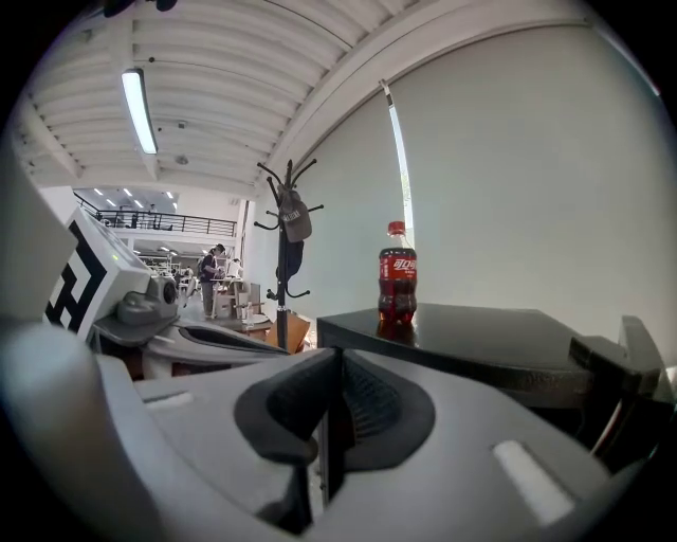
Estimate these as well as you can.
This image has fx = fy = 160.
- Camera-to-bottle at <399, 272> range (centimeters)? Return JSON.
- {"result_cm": 22.5}
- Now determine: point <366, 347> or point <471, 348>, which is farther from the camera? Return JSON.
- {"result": "point <366, 347>"}
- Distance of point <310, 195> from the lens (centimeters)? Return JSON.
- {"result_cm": 151.4}
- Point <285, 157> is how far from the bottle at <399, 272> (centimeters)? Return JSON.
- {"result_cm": 235.0}
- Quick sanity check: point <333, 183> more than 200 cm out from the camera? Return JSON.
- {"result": false}
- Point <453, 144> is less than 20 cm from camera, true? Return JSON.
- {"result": false}
